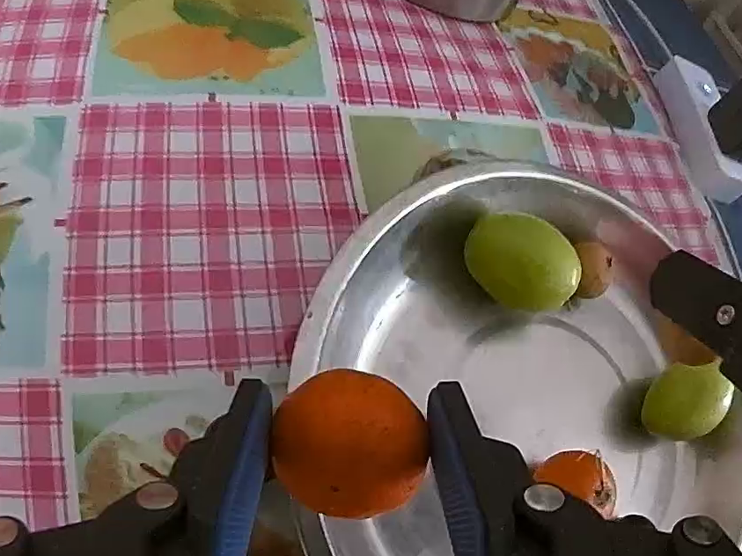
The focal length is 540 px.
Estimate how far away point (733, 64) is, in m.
0.458
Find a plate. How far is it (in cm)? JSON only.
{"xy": [400, 310], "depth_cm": 20.9}
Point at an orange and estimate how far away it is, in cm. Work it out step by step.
Position in the image: (350, 445)
Edge pixels: (272, 424), (425, 464)
Size in pixels = sqrt((425 - 272)^2 + (464 - 424)^2) = 158 px
Real size: about 3.2 cm
Distance from the camera = focal length * real size / size in pixels = 540 * 3.2 / 158 = 10.9 cm
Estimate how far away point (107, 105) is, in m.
0.218
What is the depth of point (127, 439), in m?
0.164
